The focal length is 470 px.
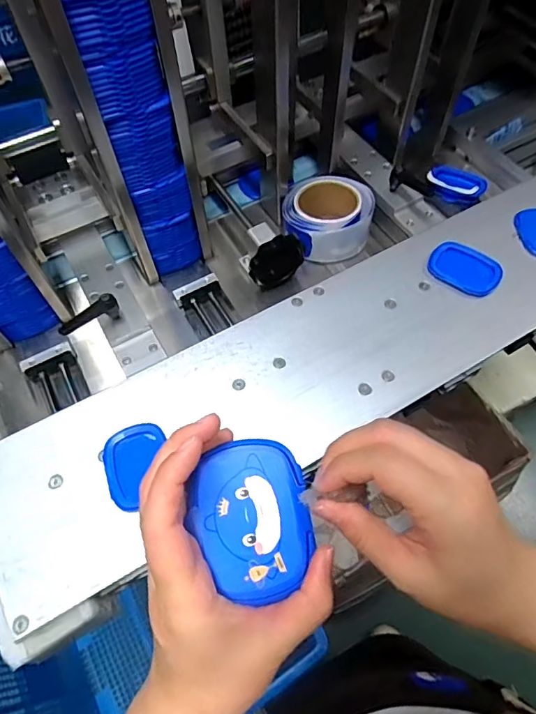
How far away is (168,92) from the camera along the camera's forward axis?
1.436 feet

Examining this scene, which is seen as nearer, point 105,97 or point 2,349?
point 105,97

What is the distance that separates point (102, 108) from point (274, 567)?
1.335ft

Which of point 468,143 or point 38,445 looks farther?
point 468,143

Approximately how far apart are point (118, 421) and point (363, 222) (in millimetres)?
394

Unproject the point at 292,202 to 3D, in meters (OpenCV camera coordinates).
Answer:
(0.032, -0.201, 0.612)

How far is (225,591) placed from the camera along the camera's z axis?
237 millimetres

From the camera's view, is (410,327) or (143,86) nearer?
(143,86)

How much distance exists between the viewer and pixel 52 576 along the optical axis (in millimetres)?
407

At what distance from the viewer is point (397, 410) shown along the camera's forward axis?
18.74 inches

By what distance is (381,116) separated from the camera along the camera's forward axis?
66.6cm

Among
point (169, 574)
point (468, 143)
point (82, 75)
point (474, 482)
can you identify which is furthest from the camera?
point (468, 143)

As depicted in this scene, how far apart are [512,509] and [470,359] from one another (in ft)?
3.59

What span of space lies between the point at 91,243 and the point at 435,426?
1040mm

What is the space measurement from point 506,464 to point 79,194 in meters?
1.02

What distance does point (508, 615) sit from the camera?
23.2cm

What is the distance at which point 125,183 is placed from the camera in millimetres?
488

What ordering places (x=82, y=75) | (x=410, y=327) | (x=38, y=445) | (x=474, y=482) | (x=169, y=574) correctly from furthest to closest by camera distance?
(x=410, y=327)
(x=38, y=445)
(x=82, y=75)
(x=474, y=482)
(x=169, y=574)

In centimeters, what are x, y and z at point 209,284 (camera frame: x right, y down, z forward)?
(-7.5, -9.3, 59.6)

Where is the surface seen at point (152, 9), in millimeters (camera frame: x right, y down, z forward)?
(-93, -280, 378)

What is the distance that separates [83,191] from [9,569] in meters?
0.46

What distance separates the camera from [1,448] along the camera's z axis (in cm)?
46.2

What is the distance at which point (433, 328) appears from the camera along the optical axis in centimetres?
52.5
